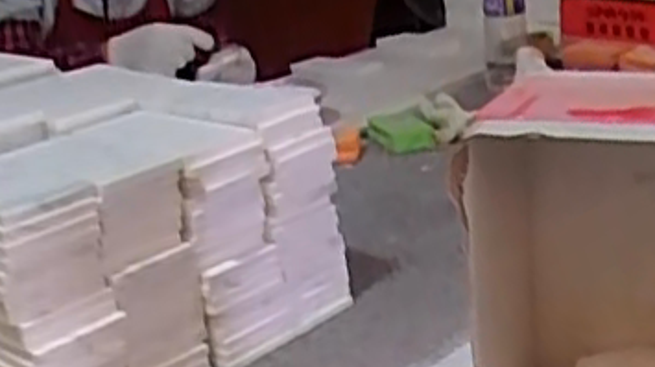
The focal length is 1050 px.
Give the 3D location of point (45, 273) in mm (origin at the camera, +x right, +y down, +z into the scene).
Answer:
(-201, 64, 773)

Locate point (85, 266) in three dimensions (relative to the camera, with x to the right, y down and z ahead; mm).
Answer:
(-178, 61, 796)

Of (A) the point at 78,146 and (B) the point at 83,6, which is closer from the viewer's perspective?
(A) the point at 78,146

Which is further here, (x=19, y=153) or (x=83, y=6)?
(x=83, y=6)

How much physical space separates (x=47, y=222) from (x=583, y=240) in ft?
1.224

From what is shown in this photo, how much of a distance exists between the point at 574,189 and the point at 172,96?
43.8cm

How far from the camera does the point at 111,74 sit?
106.9 cm

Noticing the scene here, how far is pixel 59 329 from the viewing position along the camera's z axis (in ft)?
2.514

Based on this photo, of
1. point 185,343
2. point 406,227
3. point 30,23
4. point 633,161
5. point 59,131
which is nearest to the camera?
point 633,161

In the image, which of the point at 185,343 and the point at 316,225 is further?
the point at 316,225

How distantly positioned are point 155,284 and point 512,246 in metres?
0.302

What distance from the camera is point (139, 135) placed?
3.078 feet

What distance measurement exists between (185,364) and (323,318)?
14.4 centimetres

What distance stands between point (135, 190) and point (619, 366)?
377 millimetres

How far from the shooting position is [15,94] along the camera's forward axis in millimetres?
1045

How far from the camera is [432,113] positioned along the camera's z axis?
147.8 centimetres

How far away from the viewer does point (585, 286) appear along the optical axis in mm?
708

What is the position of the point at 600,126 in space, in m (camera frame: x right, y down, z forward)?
(0.152, -0.032, 0.571)

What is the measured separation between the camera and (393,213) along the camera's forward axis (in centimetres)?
123.5

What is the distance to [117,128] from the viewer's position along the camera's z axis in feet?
3.113

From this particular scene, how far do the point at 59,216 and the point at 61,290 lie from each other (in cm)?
5.9

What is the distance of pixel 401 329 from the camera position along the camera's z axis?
94.6 centimetres

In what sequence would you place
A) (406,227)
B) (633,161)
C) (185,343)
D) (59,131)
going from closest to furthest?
1. (633,161)
2. (185,343)
3. (59,131)
4. (406,227)
